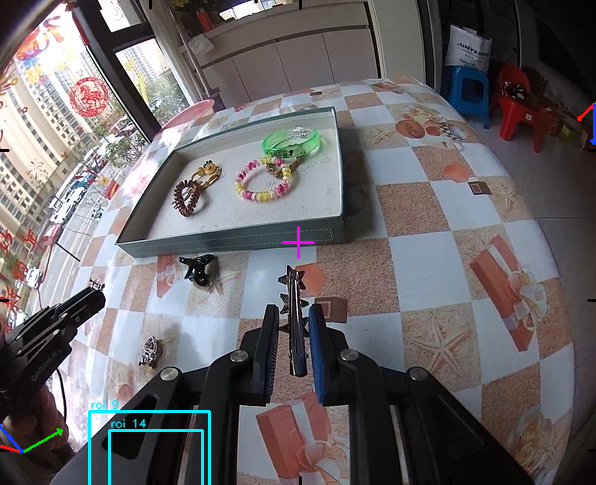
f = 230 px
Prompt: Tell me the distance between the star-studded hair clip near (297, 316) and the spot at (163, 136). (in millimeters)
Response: 645

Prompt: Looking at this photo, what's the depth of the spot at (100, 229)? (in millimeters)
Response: 344

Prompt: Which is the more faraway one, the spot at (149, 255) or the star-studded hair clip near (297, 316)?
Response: spot at (149, 255)

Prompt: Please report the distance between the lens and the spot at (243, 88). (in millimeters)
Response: 1207

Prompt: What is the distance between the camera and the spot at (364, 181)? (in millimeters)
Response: 227

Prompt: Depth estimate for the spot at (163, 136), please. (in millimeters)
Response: 507

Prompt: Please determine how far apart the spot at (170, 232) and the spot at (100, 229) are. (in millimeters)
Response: 245

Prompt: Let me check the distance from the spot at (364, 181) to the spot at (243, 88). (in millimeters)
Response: 1479

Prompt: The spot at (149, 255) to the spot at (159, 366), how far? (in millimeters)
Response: 145

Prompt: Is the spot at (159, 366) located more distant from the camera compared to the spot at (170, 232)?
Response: no

